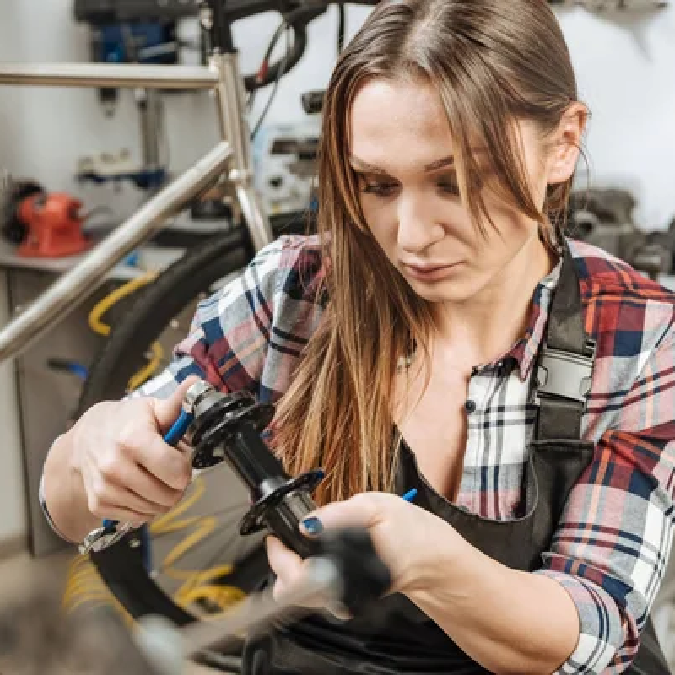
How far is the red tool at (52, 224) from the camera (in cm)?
172.6
